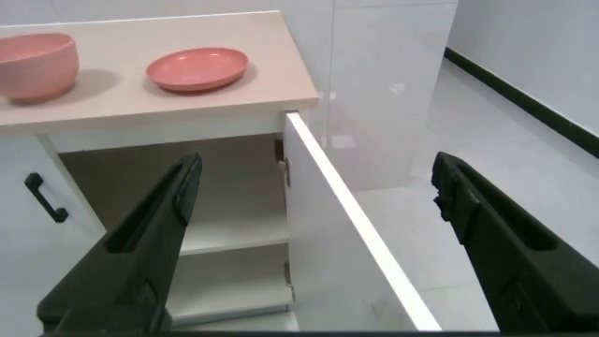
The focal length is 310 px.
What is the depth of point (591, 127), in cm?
143.5
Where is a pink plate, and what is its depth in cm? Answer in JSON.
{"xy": [198, 69], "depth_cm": 54.6}
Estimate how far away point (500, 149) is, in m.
1.53
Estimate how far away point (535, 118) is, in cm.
171.0
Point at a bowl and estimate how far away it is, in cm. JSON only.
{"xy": [38, 55], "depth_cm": 41.7}
